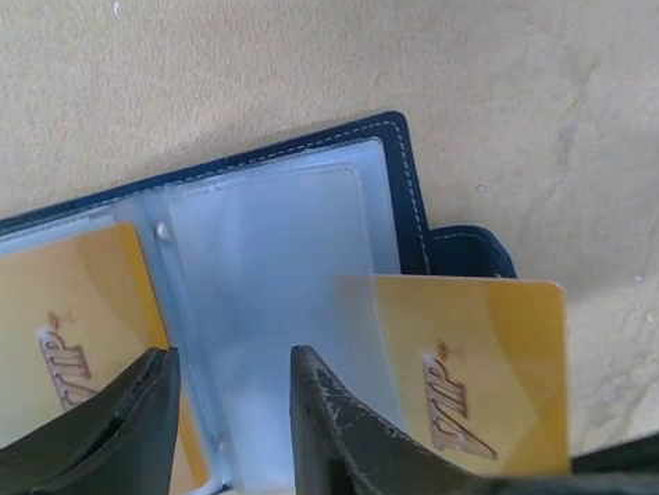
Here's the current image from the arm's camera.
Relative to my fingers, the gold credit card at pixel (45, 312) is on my left.
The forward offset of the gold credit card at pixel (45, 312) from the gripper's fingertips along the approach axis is 1.6 cm.
